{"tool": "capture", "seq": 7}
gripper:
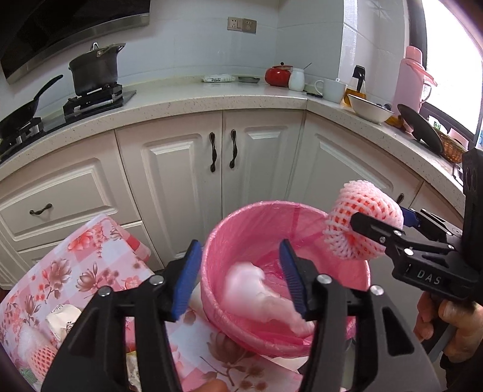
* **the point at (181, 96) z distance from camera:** 16in
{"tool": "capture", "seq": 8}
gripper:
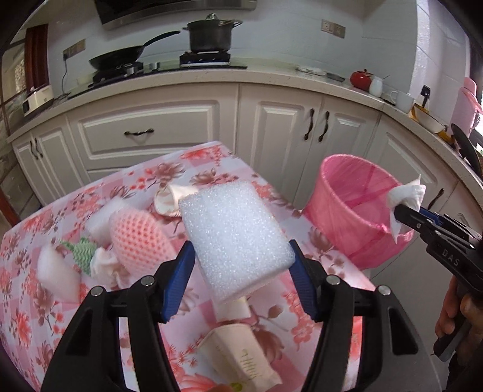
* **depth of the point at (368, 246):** 9in
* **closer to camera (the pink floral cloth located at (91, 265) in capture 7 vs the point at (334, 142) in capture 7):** the pink floral cloth located at (91, 265) in capture 7
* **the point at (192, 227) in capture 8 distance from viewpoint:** 4in
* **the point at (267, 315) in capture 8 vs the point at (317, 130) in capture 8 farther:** the point at (317, 130) in capture 8
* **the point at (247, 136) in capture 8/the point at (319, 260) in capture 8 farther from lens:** the point at (247, 136) in capture 8
